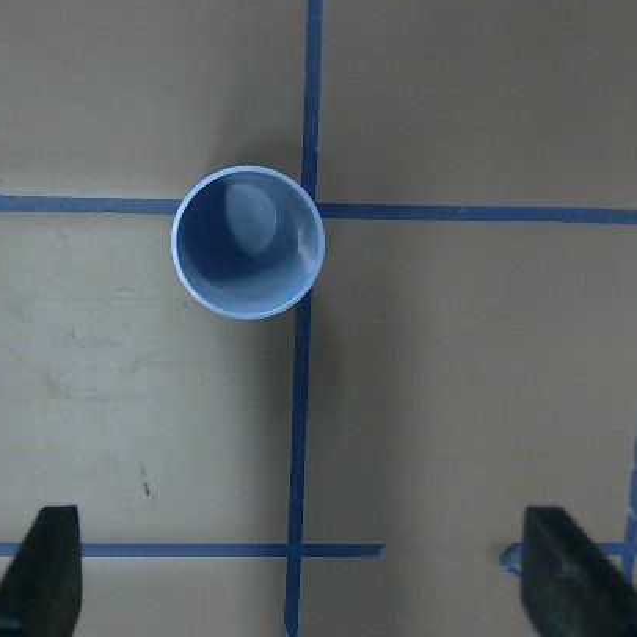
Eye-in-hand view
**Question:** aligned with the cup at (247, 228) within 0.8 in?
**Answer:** Nope.

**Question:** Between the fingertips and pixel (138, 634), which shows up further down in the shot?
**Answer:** Pixel (138, 634).

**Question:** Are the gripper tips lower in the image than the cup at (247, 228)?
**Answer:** Yep.

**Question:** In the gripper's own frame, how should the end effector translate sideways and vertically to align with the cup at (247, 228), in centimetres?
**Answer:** Left by 1.0 cm / up by 4.4 cm.

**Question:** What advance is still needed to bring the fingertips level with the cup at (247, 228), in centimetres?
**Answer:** 32.2 cm.

